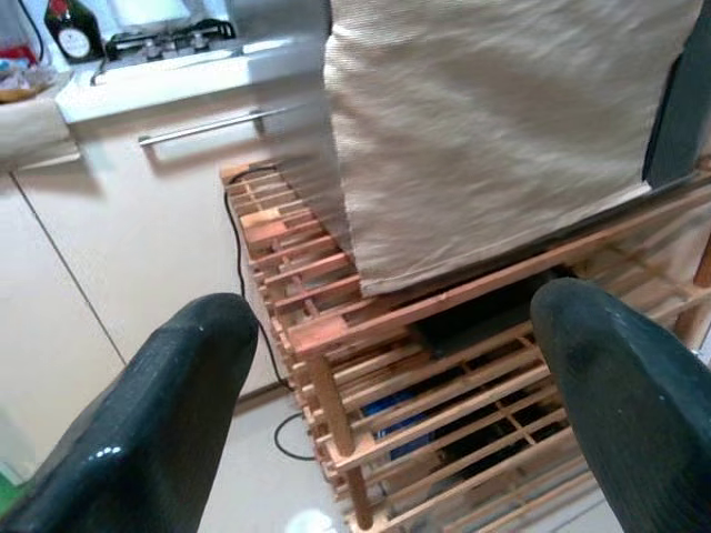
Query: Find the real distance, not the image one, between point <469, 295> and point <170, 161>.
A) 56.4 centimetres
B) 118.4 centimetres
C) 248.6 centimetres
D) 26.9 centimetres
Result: A
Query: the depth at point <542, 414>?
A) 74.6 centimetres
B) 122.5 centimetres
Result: A
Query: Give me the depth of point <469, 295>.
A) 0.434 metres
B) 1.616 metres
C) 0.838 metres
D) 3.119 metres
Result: A
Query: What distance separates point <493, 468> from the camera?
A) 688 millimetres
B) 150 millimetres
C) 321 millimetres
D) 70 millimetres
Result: A
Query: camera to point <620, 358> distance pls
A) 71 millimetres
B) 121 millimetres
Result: A
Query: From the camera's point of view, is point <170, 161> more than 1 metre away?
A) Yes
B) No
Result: B
